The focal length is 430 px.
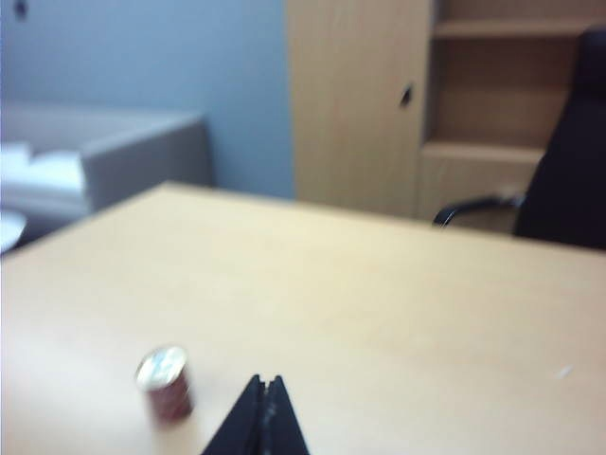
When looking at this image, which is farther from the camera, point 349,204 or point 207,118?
point 207,118

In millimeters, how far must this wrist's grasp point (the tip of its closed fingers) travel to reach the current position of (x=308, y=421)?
466

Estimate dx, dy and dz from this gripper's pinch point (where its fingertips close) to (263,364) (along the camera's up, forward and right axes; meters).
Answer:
(-0.158, 0.513, -0.054)

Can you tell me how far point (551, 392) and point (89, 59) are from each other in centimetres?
294.5

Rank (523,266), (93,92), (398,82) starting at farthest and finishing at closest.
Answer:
(93,92)
(398,82)
(523,266)

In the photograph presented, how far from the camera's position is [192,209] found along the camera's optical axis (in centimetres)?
114.4

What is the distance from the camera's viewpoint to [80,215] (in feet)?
6.254

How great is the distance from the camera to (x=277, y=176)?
2458mm

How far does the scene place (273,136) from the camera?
2382 mm

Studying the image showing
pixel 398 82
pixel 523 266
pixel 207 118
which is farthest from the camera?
pixel 207 118

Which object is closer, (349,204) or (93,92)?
(349,204)

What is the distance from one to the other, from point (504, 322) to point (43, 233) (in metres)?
2.087

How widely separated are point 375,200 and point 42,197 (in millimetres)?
1496

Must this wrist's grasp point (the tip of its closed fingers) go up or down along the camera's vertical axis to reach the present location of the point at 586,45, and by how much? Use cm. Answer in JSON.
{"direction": "up", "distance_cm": 55.6}

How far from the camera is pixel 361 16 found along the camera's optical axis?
5.108ft

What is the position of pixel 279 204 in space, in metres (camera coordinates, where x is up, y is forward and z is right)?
(0.059, 1.166, -0.078)

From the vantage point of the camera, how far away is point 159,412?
1.659 feet

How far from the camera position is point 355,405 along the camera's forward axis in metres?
0.541

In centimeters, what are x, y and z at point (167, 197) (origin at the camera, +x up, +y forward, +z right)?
(8.1, 122.2, -40.0)

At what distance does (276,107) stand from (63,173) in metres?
1.097

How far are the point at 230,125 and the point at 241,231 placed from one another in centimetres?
160.2

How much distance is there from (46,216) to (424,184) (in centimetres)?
169.8

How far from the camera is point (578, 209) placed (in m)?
1.321

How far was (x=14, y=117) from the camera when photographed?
9.053 feet

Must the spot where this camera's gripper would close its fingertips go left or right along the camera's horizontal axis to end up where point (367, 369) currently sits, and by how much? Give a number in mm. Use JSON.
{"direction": "right", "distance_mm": 91}

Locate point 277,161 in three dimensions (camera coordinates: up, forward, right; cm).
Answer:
(36.4, 242.6, -17.2)

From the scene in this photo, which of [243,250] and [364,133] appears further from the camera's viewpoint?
[364,133]
